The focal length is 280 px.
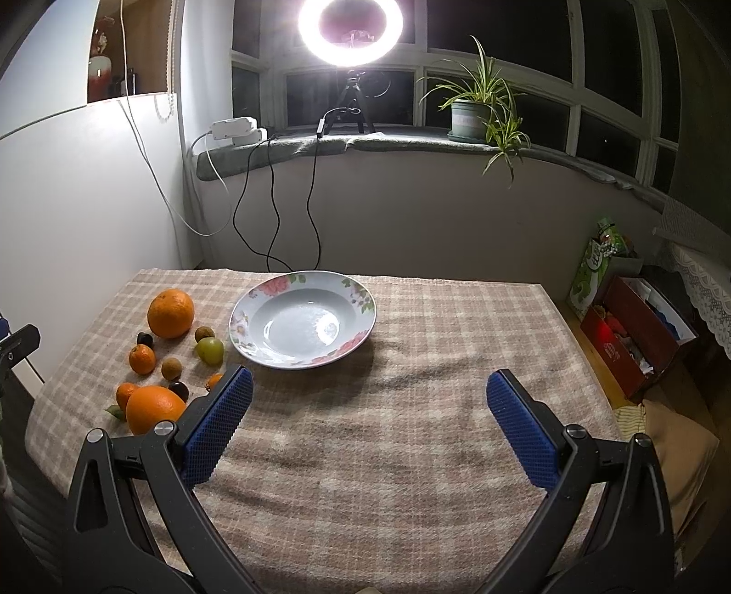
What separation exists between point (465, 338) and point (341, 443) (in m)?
0.20

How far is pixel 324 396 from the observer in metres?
0.27

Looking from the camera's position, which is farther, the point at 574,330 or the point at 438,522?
the point at 574,330

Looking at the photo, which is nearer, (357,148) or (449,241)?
(357,148)

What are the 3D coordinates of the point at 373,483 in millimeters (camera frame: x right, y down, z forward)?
(7, 152, 195)

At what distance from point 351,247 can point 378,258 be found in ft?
0.25

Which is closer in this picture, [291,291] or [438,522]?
[438,522]

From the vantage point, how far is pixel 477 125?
561 mm

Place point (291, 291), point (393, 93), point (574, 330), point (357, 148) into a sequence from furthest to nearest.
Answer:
1. point (393, 93)
2. point (574, 330)
3. point (357, 148)
4. point (291, 291)

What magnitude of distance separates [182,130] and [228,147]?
15.9 centimetres

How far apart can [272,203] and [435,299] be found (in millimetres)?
479

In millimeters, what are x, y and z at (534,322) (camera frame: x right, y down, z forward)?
(242, 38, 353)

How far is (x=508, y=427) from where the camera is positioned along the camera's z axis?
8.7 cm

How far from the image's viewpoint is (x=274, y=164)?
59.8cm

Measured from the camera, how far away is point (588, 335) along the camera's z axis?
65.5 cm

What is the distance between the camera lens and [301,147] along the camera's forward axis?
0.58m

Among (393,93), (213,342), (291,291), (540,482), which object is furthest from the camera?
(393,93)

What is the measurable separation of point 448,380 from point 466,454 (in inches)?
3.53

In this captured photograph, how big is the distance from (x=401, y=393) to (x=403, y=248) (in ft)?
1.66

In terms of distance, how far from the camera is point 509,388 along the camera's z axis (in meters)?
0.09

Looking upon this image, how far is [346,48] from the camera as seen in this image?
1.721ft

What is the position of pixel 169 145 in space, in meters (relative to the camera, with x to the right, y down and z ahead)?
(-0.513, -0.389, 0.526)

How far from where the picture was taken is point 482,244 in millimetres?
700
